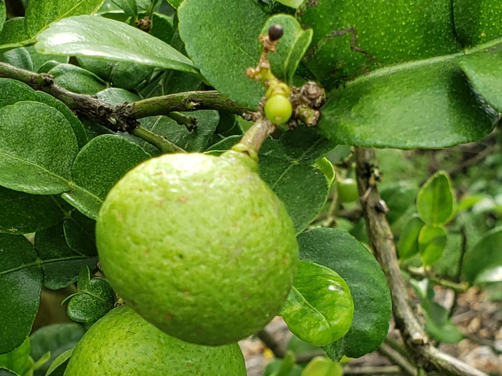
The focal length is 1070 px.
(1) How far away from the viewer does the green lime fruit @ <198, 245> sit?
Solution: 26.0 centimeters.
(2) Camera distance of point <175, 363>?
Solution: 31.0 centimeters.
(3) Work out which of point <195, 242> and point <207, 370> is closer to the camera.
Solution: Point <195, 242>.
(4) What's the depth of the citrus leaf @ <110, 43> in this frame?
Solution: 28.4 centimeters.
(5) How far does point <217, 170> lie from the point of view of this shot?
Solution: 26.9 centimeters.
